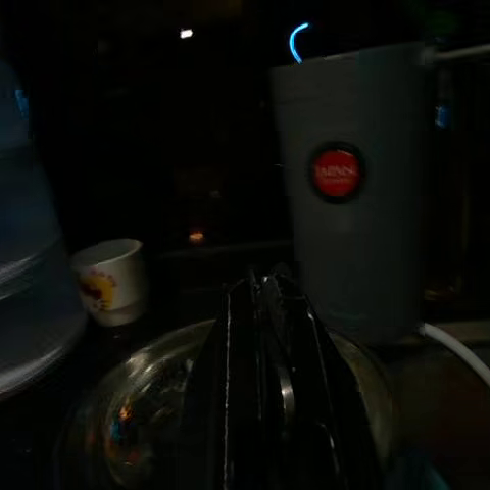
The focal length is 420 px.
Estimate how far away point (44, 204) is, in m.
0.405
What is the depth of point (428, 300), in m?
0.408
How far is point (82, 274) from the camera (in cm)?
45.1
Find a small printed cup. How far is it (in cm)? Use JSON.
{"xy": [109, 270], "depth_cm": 45.2}
